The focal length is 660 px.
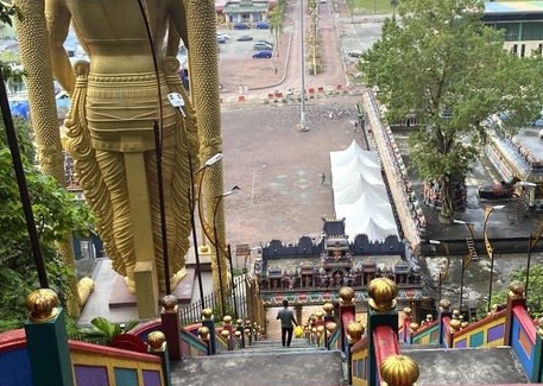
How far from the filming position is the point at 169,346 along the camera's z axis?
7.33m

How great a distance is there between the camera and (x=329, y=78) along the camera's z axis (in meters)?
43.4

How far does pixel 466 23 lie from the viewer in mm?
19010

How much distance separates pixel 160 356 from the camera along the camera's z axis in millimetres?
6130

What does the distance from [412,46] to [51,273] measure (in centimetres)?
1420

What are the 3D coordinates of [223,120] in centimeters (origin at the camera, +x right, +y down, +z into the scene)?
(-248, -381, 3475)

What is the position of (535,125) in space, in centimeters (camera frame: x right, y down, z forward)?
(1022, -263, 2539)

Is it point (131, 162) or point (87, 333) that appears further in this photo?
point (131, 162)

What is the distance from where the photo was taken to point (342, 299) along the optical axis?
19.6 feet

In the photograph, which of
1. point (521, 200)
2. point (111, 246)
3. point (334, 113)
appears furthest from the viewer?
point (334, 113)

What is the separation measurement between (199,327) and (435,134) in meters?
13.0

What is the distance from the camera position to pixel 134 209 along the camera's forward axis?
11.2m

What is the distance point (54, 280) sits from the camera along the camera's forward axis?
7.35 meters

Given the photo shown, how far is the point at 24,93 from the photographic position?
40.0 meters

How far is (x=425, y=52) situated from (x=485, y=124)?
505 centimetres

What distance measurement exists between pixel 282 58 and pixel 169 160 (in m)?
39.5

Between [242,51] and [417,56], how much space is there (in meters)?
35.6

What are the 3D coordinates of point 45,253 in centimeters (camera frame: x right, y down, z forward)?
(-245, 65, 734)

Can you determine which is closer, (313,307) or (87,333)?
(87,333)

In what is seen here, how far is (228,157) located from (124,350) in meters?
23.8

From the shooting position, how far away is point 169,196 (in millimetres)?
11588

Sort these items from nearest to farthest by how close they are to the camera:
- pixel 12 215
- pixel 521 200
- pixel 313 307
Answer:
pixel 12 215 < pixel 313 307 < pixel 521 200

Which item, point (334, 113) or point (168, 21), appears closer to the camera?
point (168, 21)
